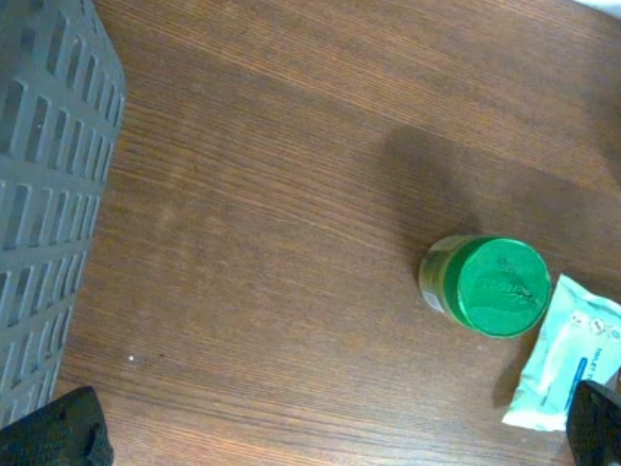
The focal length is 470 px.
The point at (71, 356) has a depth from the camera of 359 millimetres.
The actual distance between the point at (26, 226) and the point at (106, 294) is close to 151 millimetres.
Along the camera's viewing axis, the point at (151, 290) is 364 millimetres out.
